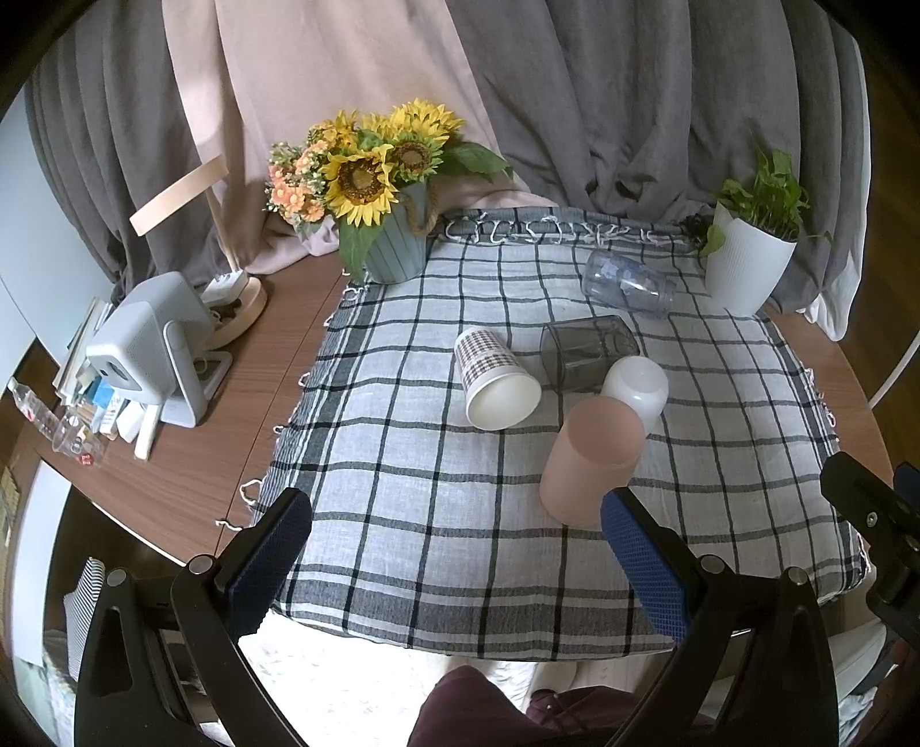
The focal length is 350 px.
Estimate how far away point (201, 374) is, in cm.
46.4
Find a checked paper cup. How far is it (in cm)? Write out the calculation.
Pixel: (495, 380)
Opposite edges: (465, 400), (515, 357)
Apparent size = √((515 − 465)² + (400 − 357)²) = 66 px
True size ≈ 6.1 cm
Depth = focal length × true size ÷ apparent size = 350 × 6.1 ÷ 66 = 32.3 cm
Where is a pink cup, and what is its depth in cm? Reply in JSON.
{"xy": [587, 466], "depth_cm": 21.2}
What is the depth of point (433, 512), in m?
0.306
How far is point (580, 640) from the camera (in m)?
0.218
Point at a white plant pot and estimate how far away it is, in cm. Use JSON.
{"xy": [748, 270], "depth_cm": 35.3}
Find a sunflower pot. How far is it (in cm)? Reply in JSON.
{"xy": [397, 247], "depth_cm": 47.9}
